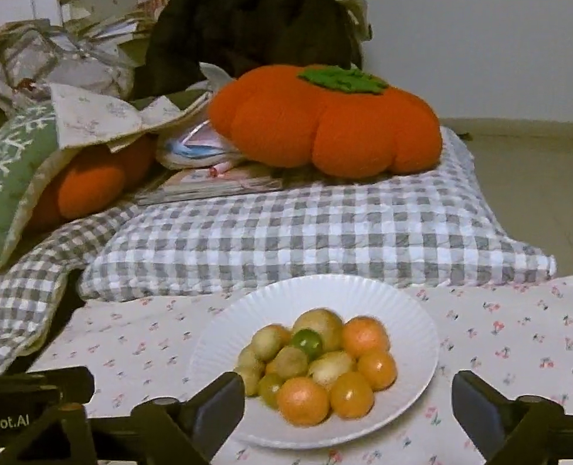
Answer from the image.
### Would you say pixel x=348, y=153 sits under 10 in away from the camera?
No

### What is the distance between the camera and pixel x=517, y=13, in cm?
Around 184 cm

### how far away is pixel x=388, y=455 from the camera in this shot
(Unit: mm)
Around 296 mm

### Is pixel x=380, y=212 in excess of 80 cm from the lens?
No

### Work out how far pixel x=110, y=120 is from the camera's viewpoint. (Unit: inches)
Around 28 in

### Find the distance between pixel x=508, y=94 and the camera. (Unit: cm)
Around 207 cm

